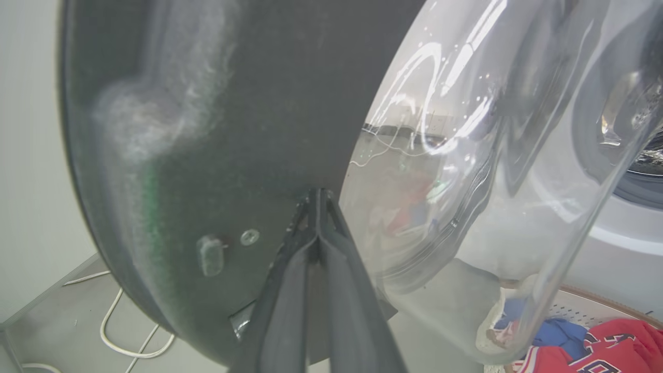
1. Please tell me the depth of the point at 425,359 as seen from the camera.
503 mm
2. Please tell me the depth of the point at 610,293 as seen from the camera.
457 mm
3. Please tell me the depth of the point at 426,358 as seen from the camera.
504 mm
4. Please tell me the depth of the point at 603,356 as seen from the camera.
380 mm
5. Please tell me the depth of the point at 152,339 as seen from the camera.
565 mm
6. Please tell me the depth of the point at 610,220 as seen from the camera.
404 mm
